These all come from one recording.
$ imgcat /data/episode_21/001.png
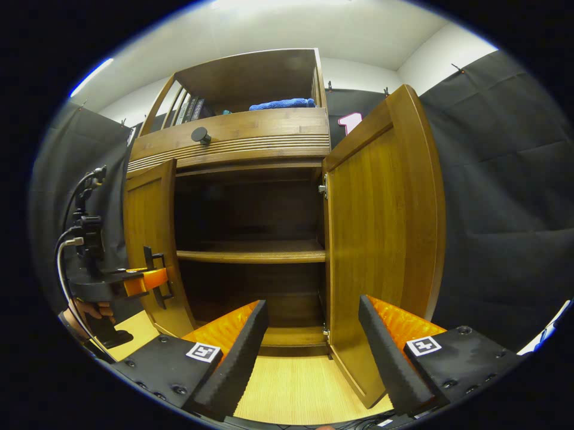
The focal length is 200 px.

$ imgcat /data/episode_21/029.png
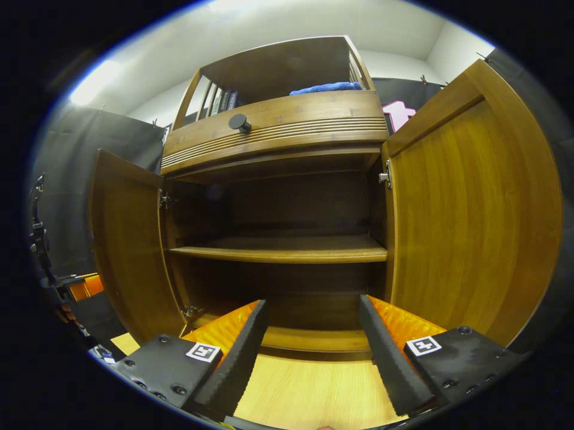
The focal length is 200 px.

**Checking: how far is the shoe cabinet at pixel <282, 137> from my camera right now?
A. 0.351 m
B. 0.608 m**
A

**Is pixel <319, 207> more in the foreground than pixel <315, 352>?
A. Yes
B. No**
B

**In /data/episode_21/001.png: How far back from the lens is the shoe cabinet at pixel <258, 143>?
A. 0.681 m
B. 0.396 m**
B

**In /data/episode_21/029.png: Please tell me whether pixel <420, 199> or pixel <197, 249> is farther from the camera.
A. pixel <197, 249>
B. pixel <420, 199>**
A

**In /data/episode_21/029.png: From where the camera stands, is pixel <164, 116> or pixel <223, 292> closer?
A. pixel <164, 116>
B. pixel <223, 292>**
B

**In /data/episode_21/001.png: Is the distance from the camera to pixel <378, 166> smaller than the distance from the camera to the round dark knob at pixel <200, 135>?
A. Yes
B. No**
A

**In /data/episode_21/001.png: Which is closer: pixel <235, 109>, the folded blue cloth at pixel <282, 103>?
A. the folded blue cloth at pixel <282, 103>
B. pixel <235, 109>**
A

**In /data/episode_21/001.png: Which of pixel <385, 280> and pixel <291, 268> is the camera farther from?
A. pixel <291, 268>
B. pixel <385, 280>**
A

